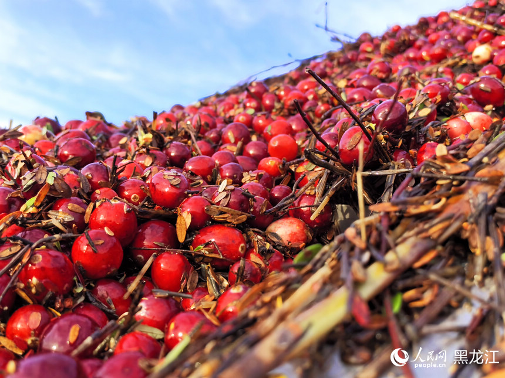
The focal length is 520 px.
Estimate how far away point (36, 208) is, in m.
0.171
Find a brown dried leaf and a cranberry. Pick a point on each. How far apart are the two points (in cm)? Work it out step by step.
Brown dried leaf: pixel (181, 228), depth ≈ 17.5 cm
Cranberry: pixel (67, 333), depth ≈ 13.5 cm
Difference in the image plane ≈ 3.5 cm
Depth difference = 17.5 - 13.5 = 4.0 cm
Distance = √(difference in the image plane² + depth difference²) = √(3.5² + 4.0²) = 5.3 cm
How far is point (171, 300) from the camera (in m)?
0.155
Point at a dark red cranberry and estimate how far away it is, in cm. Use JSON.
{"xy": [49, 367], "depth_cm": 11.3}
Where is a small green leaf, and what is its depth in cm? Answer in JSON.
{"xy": [307, 254], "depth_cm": 13.9}
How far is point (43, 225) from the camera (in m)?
0.167
